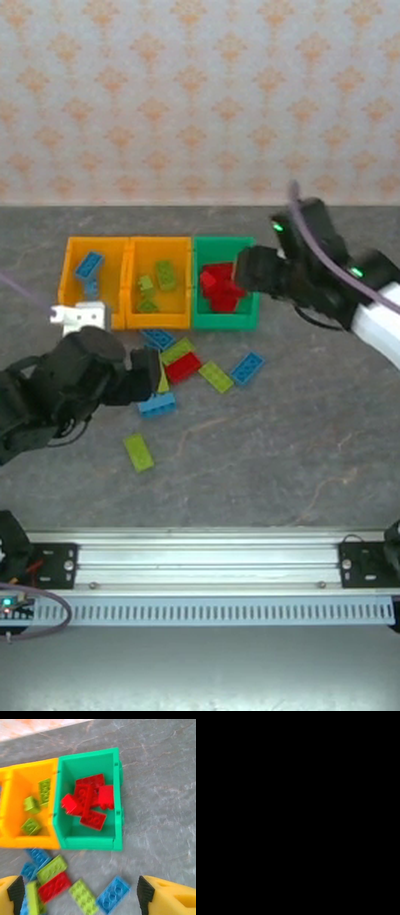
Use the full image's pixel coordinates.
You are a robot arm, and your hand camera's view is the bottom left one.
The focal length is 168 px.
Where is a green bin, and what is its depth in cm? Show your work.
Pixel: (89, 843)
Endpoints: (88, 752), (88, 849)
Span in pixels = 849 - 752 = 97 px
Physical span ≈ 18.3 cm
Depth = focal length × physical span / span in pixels = 168 × 18.3 / 97 = 31.7 cm
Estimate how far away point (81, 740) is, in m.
0.430
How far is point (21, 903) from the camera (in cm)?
9.0
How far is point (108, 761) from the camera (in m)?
0.322
